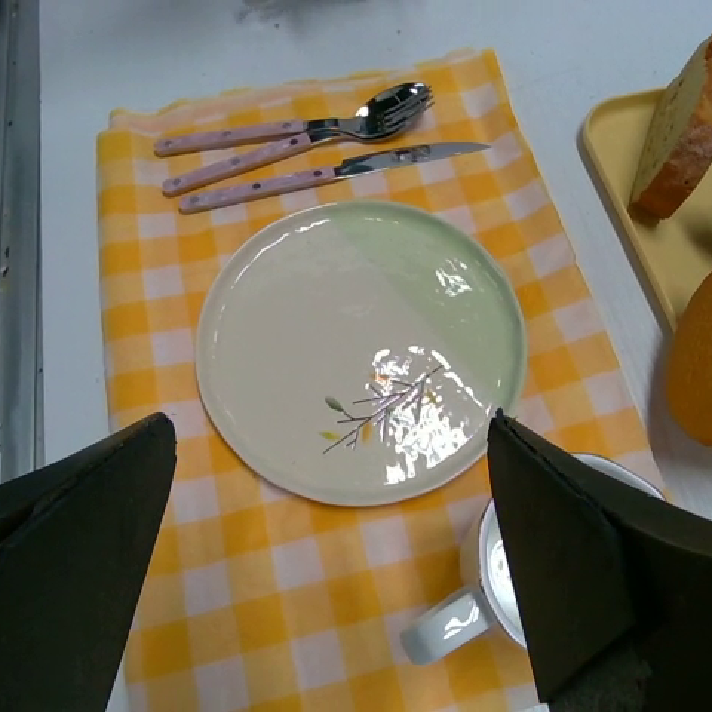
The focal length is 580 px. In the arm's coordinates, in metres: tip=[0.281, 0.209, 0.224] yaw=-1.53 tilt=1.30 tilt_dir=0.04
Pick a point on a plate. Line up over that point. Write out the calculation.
Plate: pixel (362, 349)
Going straight down, the gripper lands at: (348, 533)
Gap right in the image ~ 0.009 m
Gap up in the image ~ 0.114 m
Image right, in the arm's axes = (cos(yaw), sin(yaw)) = (cos(-1.53), sin(-1.53)) = (0.041, -0.999)
Image up, in the arm's axes = (-sin(yaw), cos(yaw)) = (0.999, 0.041)
Move = gap right * image right + gap up * image up = 0.009 * (0.041, -0.999) + 0.114 * (0.999, 0.041) = (0.114, -0.004) m
New position = tip + move = (0.281, 0.209) + (0.114, -0.004) = (0.395, 0.205) m
Length of the move = sqrt(0.114**2 + (-0.004)**2) = 0.114 m
Lined up before moving (within 0.02 m)? 0.114 >= 0.02, so no
